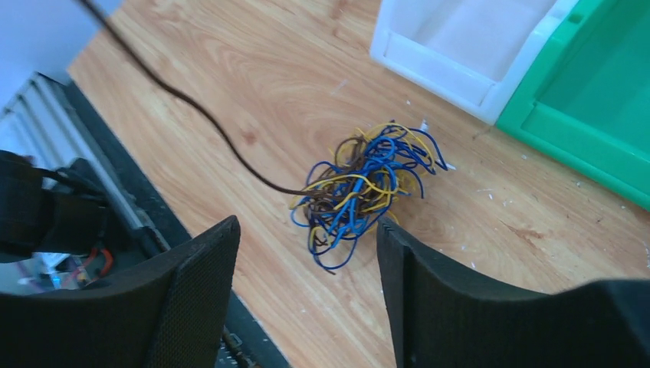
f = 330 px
Pixel (198, 104) and pixel (477, 15) differ in depth, and the closer of them is pixel (477, 15).
The picture puts pixel (605, 108) at a depth of 24.3 cm.
The scene depth at pixel (425, 295) is 8.0 cm.
Relative to the camera, pixel (588, 169) sits at a depth of 21.2 cm.
The direct distance between pixel (177, 340) and pixel (477, 15) works out to 33.6 cm.
Seen from the camera, pixel (560, 188) lies at a depth of 24.1 cm.
A straight line from pixel (560, 188) to pixel (198, 104) would be 36.1 cm long.
